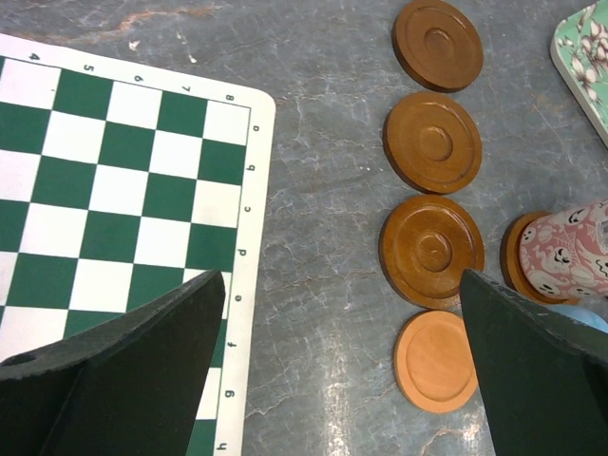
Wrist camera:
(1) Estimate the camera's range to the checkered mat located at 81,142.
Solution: Looks like 0.336 meters.
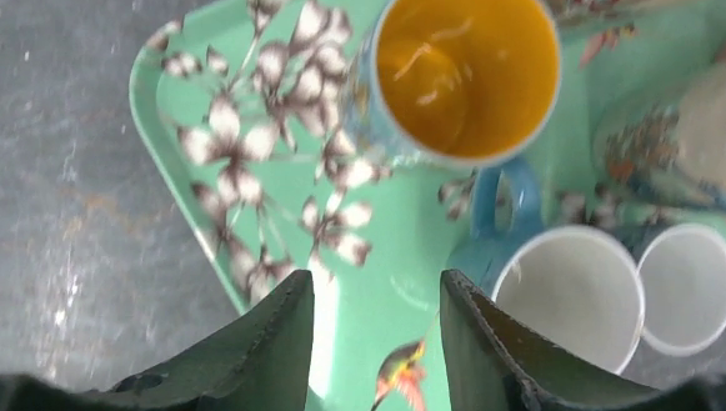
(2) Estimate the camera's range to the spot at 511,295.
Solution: Looks like 0.346 meters.
